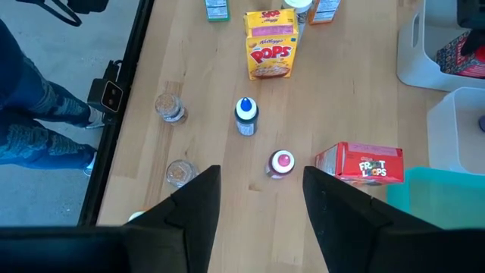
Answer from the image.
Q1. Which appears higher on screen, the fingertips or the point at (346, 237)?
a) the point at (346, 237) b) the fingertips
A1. b

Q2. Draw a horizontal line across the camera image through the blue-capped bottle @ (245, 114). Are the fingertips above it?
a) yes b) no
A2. b

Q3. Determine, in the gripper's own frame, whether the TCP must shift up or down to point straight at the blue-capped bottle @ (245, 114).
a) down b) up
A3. a

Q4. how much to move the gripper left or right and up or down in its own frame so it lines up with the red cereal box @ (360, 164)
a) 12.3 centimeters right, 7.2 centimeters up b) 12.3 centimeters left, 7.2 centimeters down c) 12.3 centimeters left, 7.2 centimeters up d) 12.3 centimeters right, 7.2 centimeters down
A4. d

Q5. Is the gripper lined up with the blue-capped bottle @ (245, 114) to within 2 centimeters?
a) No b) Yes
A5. a

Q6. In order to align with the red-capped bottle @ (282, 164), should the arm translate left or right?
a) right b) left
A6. a

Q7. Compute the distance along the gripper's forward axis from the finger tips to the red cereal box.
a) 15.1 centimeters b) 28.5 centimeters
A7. a

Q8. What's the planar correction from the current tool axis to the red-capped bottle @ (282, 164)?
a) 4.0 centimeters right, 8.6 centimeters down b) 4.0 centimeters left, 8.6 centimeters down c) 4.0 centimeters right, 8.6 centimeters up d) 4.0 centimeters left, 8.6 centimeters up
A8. a

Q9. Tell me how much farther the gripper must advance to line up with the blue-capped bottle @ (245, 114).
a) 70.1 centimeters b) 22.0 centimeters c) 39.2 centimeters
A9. b

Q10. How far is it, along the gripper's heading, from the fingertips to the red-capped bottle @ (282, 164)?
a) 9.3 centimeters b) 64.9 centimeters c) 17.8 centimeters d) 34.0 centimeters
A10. c

